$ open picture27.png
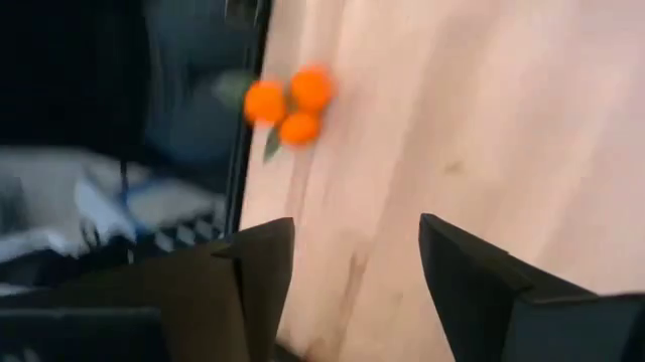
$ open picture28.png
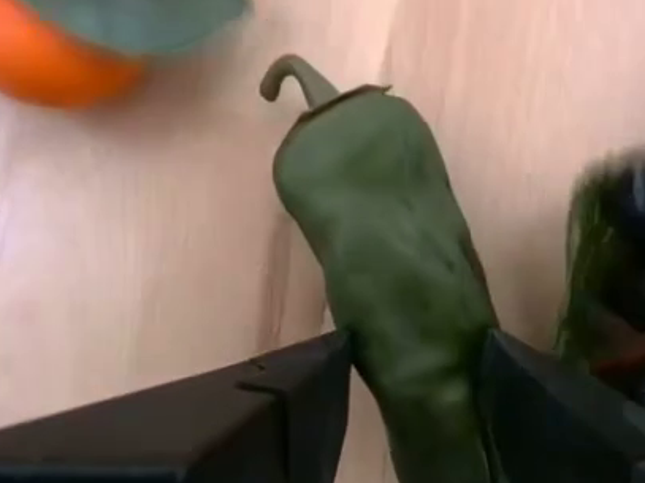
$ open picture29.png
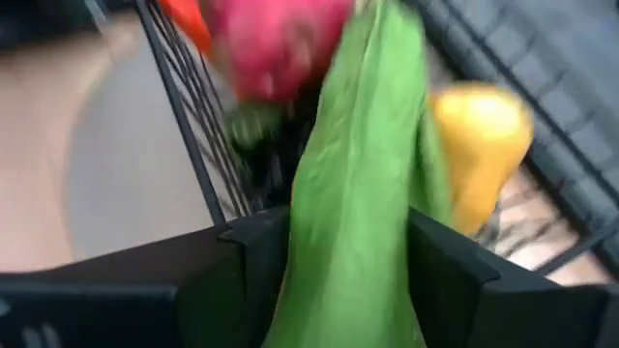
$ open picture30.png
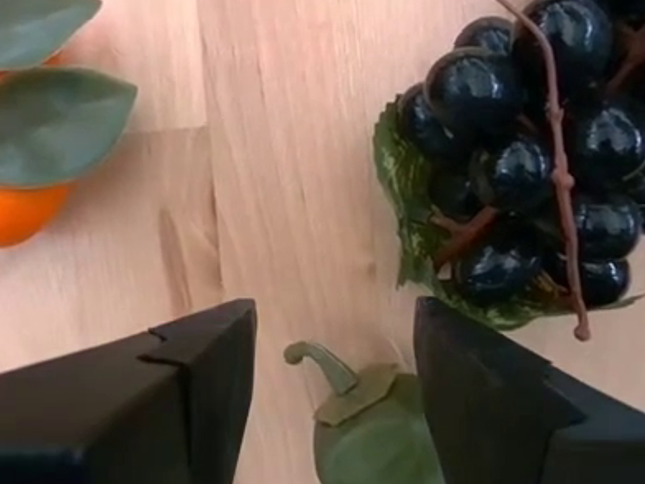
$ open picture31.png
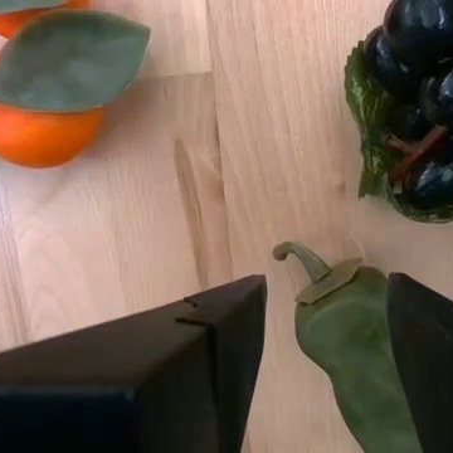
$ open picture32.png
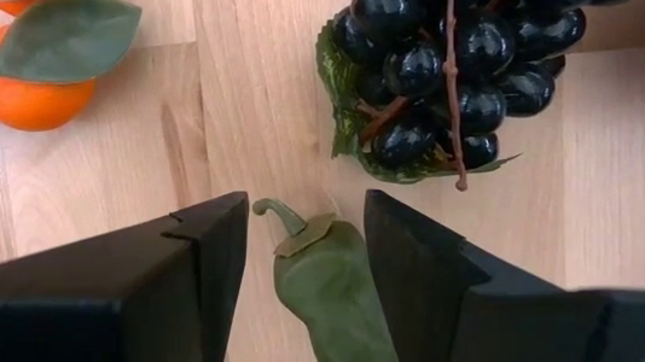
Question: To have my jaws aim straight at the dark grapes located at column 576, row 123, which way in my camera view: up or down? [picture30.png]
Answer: Up

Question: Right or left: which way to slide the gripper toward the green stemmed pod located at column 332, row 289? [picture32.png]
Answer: Right

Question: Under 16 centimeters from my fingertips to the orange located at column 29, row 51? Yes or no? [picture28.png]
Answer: Yes

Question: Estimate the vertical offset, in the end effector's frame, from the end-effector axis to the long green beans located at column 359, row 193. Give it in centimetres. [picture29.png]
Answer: 1.3 centimeters up

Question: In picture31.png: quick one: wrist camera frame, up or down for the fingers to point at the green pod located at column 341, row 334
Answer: Down

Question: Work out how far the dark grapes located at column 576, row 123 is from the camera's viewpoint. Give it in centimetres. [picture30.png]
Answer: Approx. 10.4 centimeters

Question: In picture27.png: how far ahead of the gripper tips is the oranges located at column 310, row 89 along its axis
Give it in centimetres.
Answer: Approx. 25.3 centimeters

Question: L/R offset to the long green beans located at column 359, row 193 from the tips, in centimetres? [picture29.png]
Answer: 0.6 centimeters to the right

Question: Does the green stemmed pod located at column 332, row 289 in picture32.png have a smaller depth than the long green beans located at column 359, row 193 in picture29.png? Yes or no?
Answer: No

